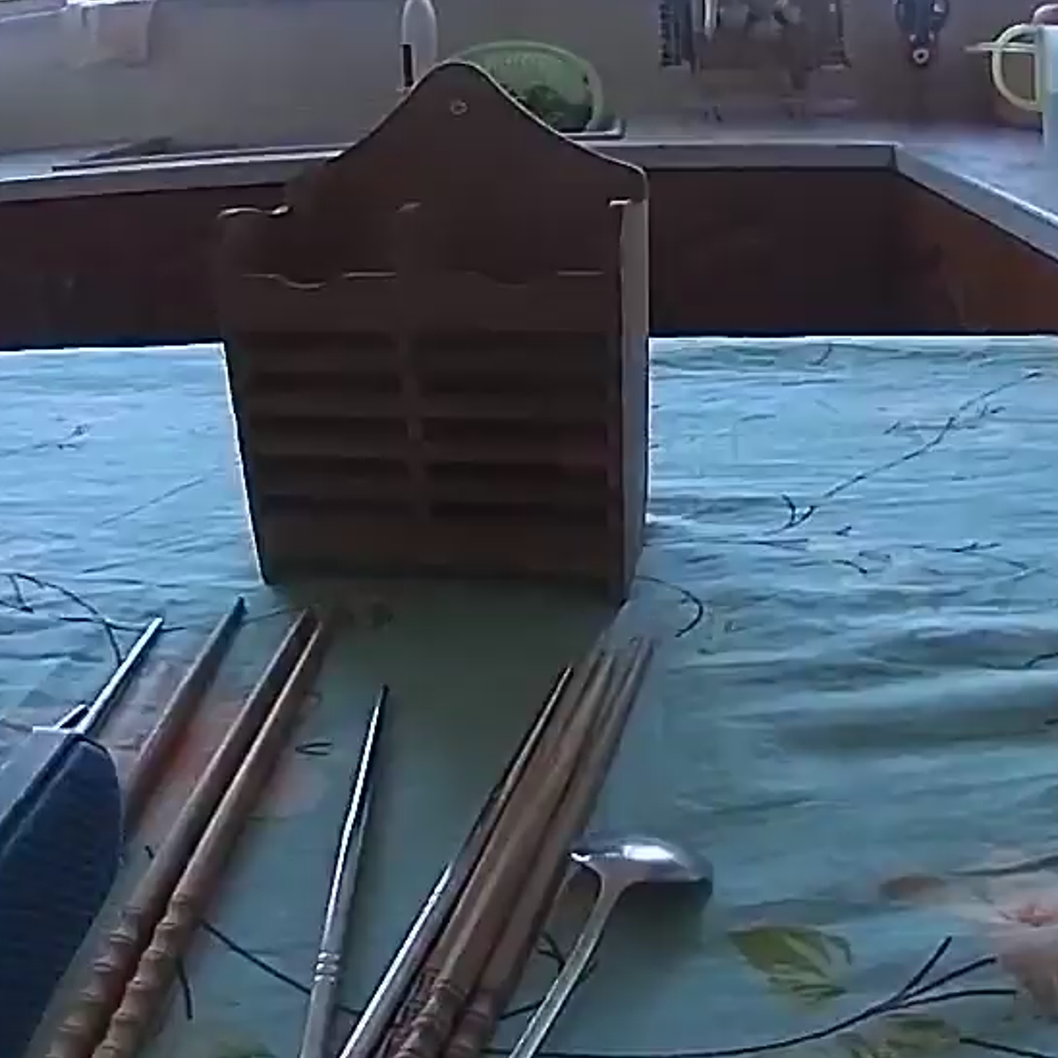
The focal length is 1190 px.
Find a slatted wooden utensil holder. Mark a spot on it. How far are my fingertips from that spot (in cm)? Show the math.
Where the fingertips would meet: pixel (624, 719), depth ≈ 12.9 cm
Slatted wooden utensil holder: pixel (446, 365), depth ≈ 40.3 cm
Forward = object depth − fingertip depth = 40.3 − 12.9 = 27.4 cm
Right of the fingertips ≈ -5.8 cm
Down from the fingertips ≈ -4.5 cm
Total distance = √(forward² + right² + down²) = √(27.4² + (-5.8)² + (-4.5)²) = 28.4 cm
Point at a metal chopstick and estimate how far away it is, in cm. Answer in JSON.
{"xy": [338, 906], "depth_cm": 25.8}
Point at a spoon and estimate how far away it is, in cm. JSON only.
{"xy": [643, 867], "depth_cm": 27.5}
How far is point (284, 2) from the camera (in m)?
1.934
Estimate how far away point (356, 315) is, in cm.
40.2
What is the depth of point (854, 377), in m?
0.656
